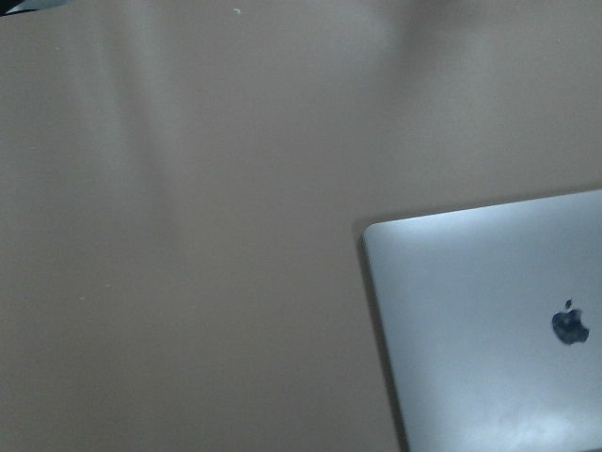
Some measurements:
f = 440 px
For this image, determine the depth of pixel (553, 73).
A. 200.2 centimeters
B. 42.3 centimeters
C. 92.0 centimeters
B.
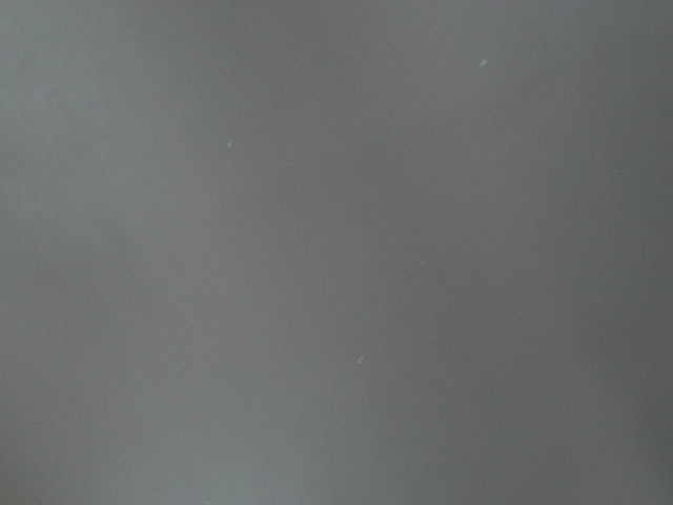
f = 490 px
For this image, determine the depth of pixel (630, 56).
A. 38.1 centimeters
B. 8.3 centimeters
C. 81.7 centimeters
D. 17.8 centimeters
A.
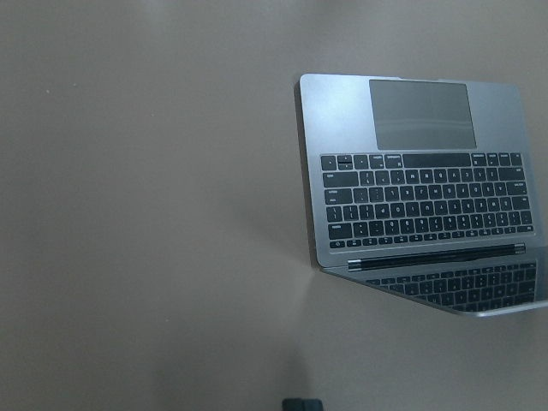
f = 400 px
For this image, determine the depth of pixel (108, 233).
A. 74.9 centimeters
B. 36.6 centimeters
B.
